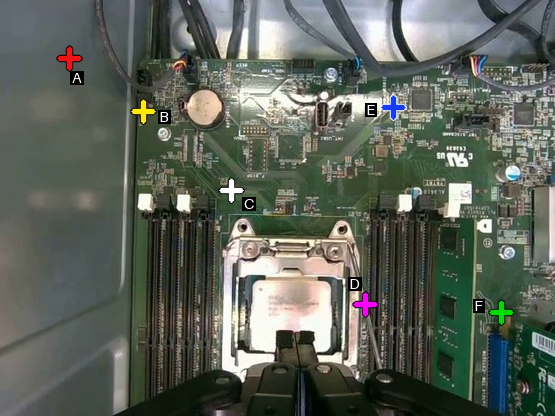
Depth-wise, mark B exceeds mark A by 5.8 centimetres.
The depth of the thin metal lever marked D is 19.2 centimetres.
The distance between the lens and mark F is 19.3 centimetres.
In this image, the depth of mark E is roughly 19.8 centimetres.
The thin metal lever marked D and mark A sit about 18.3 centimetres from each other.
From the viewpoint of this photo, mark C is 19.8 centimetres away.
